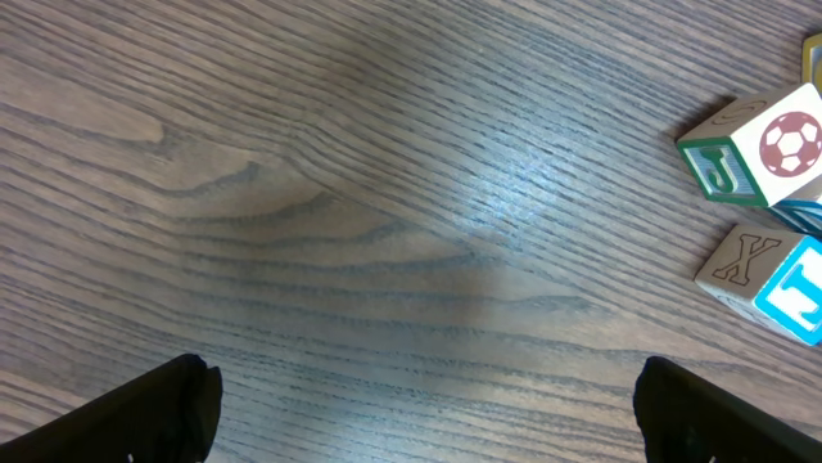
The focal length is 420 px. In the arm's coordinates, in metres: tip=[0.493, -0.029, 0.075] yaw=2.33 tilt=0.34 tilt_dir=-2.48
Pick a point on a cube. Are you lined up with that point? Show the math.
Cube: pixel (752, 152)
Going straight down, the gripper lands at: (403, 292)
Gap right in the image ≈ 0.115 m
Gap up in the image ≈ 0.055 m
Image right, in the arm's axes = (cos(yaw), sin(yaw)) = (cos(2.33), sin(2.33)) = (-0.688, 0.725)
Image up, in the arm's axes = (-sin(yaw), cos(yaw)) = (-0.725, -0.688)
Move = gap right × image right + gap up × image up = 0.115 × (-0.688, 0.725) + 0.055 × (-0.725, -0.688) = (-0.119, 0.046) m
Goal = tip + move = (0.493, -0.029) + (-0.119, 0.046) = (0.374, 0.017) m
Distance to move = √((-0.119)² + 0.046²) = 0.128 m
Lined up (within 0.02 m)? 0.128 ≥ 0.02, so no
